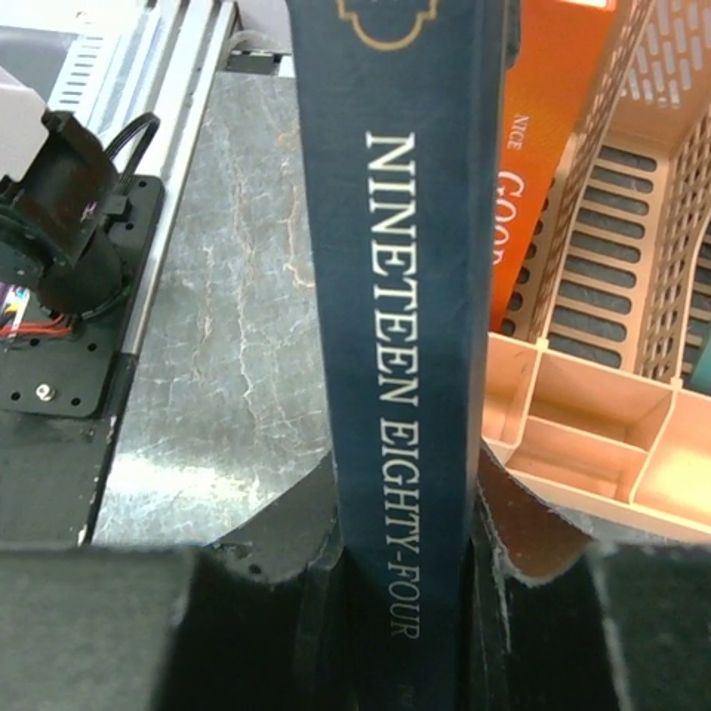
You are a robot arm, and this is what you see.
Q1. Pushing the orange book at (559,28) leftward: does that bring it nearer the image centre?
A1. Yes

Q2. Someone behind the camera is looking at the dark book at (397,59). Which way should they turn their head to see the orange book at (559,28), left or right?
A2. Right

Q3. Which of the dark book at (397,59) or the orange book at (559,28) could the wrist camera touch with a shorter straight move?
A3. The dark book

